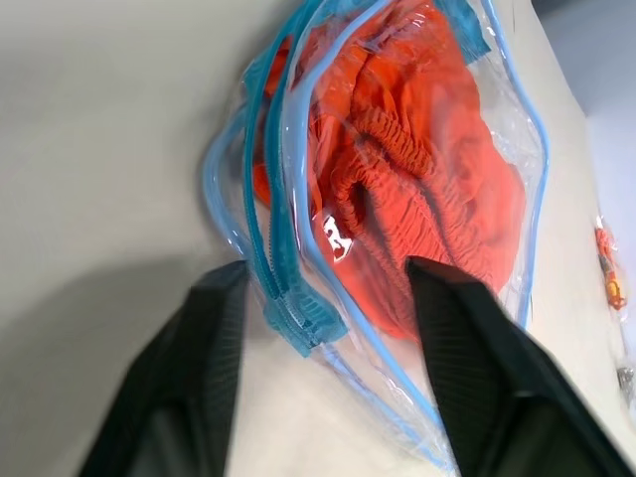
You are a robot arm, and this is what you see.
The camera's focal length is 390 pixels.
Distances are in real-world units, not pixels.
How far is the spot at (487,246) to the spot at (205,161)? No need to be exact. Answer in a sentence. I get 6 inches.
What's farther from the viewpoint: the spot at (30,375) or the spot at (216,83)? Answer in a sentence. The spot at (216,83) is the more distant one.
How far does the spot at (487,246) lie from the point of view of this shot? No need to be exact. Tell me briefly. 8 inches.
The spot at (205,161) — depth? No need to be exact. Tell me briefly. Approximately 5 inches.
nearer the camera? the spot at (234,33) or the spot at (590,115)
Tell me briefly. Looks like the spot at (234,33).
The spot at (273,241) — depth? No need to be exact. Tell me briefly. Looks like 4 inches.
